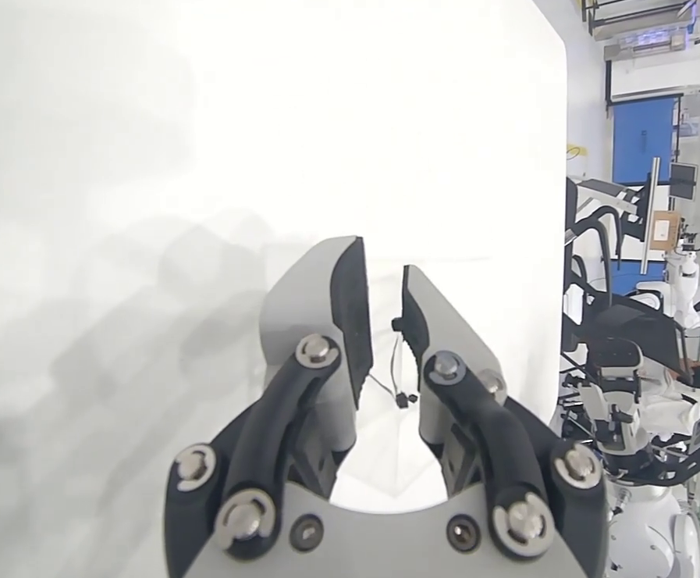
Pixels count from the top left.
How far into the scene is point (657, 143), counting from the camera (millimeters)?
approximately 4460 millimeters
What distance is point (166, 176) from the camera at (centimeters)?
approximately 11 centimeters
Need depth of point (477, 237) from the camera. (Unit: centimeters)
approximately 30 centimeters
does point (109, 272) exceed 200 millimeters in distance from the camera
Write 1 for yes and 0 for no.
0
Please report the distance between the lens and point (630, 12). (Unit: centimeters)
approximately 333 centimeters
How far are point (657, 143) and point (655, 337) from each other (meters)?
approximately 5.09 meters
